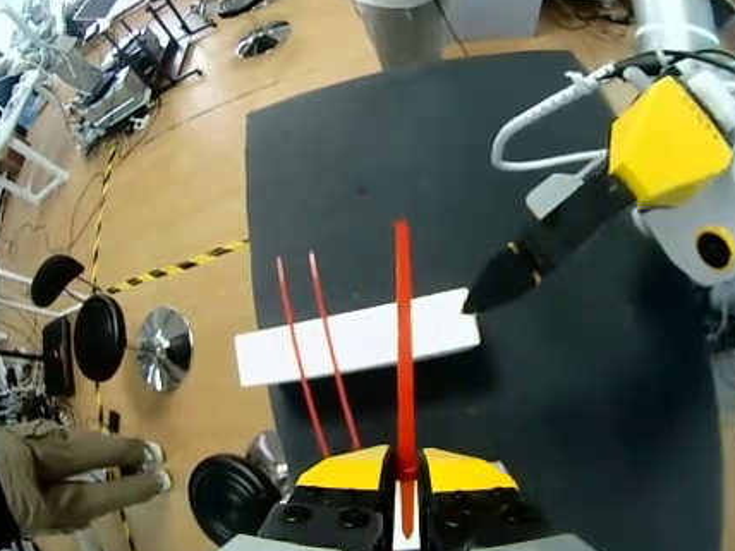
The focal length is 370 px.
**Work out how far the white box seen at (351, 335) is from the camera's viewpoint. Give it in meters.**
about 0.39 meters

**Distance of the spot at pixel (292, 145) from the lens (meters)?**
about 0.61 meters

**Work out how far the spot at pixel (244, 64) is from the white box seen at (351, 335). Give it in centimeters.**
about 213 centimeters

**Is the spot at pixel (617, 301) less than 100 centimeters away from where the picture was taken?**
yes

